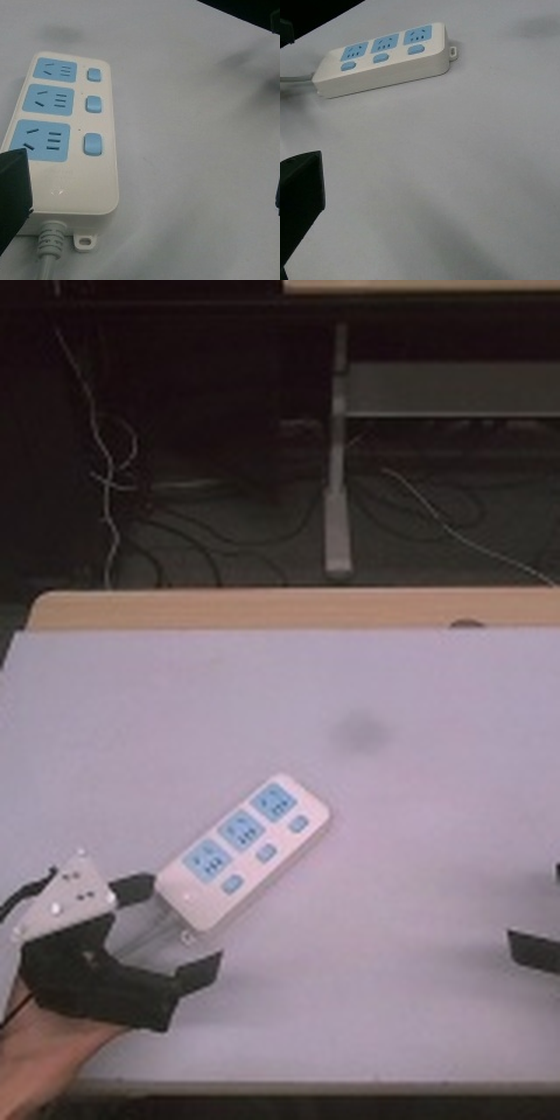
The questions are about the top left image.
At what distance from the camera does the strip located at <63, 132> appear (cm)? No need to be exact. around 17 centimeters
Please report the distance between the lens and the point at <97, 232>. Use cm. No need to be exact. around 15 centimeters
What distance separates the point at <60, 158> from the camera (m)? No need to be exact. around 0.16 meters
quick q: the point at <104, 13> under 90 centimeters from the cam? yes
